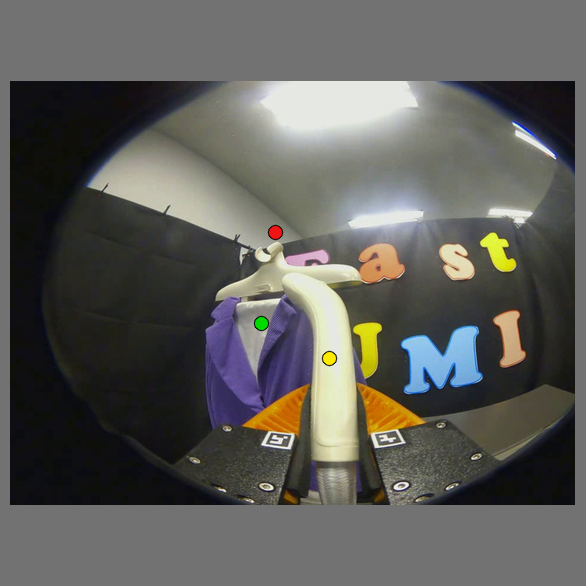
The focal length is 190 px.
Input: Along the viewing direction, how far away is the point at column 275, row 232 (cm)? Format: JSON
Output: {"value_cm": 291.8}
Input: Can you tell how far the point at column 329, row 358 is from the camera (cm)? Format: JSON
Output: {"value_cm": 12.3}
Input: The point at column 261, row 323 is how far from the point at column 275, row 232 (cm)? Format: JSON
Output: {"value_cm": 280.6}
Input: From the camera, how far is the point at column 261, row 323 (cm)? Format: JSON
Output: {"value_cm": 37.1}
